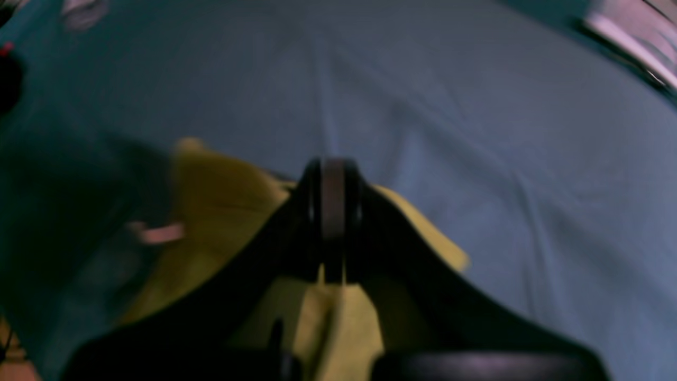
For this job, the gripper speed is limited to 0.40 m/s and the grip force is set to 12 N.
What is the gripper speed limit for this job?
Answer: 0.40 m/s
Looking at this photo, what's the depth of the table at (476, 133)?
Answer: 265 mm
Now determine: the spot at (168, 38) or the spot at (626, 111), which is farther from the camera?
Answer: The spot at (168, 38)
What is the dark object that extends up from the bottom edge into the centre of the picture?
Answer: It appears to be the black gripper of the robot or hand-held device.
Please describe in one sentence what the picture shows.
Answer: A blurry close view shows a dark gripper over a crumpled mustard-yellow fabric on a grey-blue surface, with some indistinct objects near the edges.
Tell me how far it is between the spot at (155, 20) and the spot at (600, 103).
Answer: 469 mm
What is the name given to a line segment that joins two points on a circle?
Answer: It is called a chord.
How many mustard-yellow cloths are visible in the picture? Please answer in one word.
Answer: One
